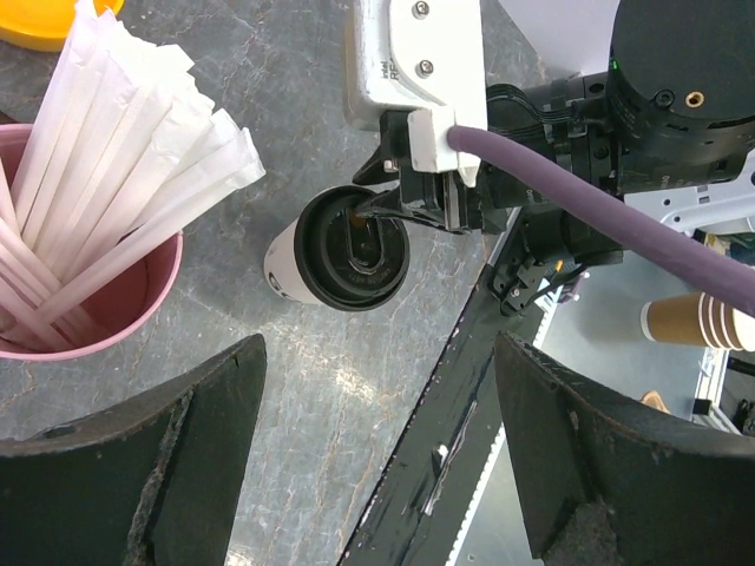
Seen from the camera, the yellow bowl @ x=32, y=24 lies at a depth of 313 mm.
From the hand's current position, the yellow bowl is to the left.
